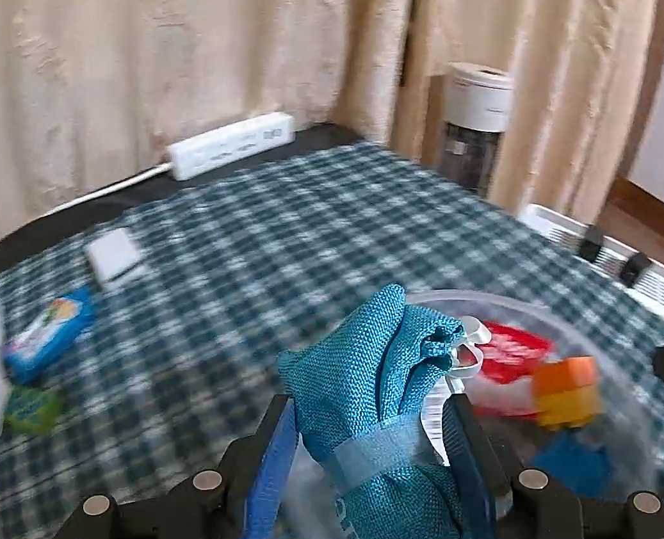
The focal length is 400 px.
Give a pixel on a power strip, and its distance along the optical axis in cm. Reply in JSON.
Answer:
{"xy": [230, 146], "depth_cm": 52.2}

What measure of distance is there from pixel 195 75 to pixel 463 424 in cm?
52.4

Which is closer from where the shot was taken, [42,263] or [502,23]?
[42,263]

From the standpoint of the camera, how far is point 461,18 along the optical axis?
0.596 m

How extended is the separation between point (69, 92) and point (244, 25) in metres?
0.241

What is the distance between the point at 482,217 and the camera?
41.7 centimetres

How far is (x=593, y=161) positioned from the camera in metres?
1.053

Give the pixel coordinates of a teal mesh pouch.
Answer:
(371, 395)

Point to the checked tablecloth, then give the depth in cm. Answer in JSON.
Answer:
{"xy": [243, 248], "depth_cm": 37.4}

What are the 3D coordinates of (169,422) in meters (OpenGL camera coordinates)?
(-0.110, -0.098, -0.232)

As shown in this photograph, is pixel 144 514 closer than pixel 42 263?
Yes

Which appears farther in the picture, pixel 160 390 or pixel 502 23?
pixel 502 23

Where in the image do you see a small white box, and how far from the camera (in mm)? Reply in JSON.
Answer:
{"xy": [115, 251], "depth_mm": 333}

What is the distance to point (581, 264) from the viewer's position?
35.6cm

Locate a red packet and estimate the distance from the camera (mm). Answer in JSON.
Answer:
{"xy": [512, 351], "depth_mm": 244}

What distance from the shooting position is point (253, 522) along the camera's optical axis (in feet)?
0.217

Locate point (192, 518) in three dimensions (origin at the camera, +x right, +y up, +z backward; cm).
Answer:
(-2.8, -4.6, -6.1)

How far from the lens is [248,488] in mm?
71

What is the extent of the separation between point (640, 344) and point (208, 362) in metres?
0.362

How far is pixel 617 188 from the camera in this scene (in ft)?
6.756

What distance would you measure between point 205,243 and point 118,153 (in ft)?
0.732

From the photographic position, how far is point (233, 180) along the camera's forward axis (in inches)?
19.17

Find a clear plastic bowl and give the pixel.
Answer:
[637, 415]
